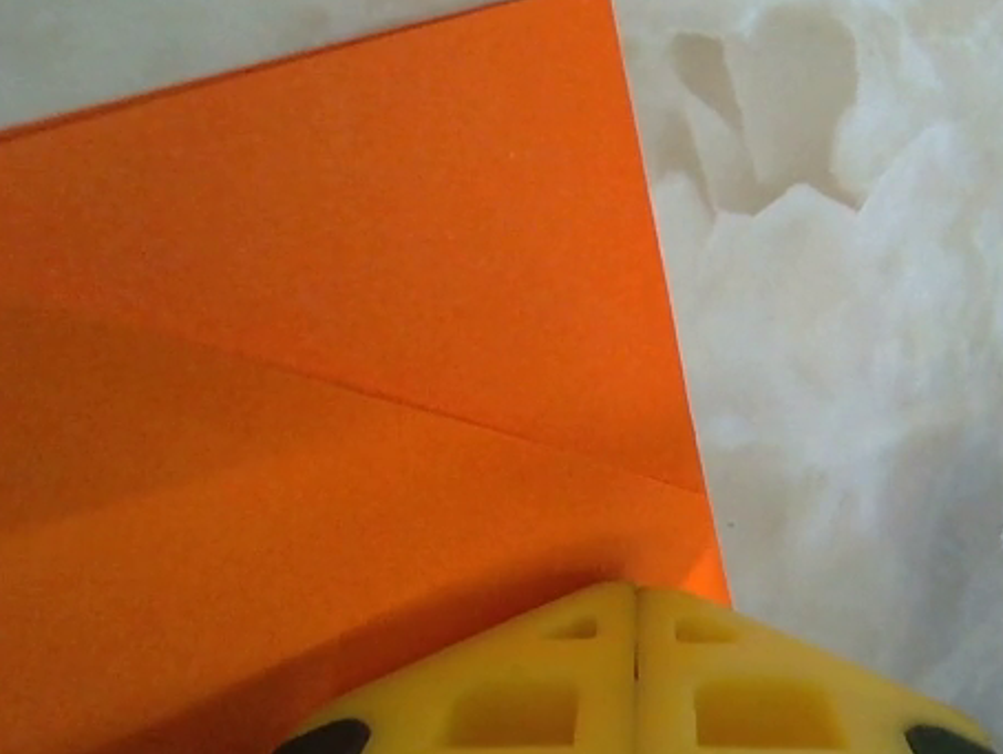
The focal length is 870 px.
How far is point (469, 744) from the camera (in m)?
0.072
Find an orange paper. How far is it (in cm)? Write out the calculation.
Location: (312, 394)
Edges: (209, 82), (331, 696)
Apparent span = √((331 − 209)² + (696 − 82)²) = 626 px
True span ≈ 4.8 cm
Distance = focal length × true span ÷ apparent span = 870 × 4.8 ÷ 626 = 6.7 cm
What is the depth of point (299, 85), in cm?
6.3
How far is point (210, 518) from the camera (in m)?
0.061
